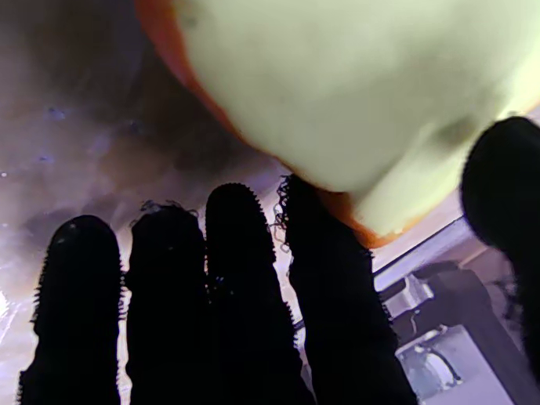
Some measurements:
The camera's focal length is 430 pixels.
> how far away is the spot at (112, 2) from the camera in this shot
Around 7.8 cm.
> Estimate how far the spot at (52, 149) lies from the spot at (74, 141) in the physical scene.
Around 0.5 cm.
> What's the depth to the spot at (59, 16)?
Around 7.7 cm.
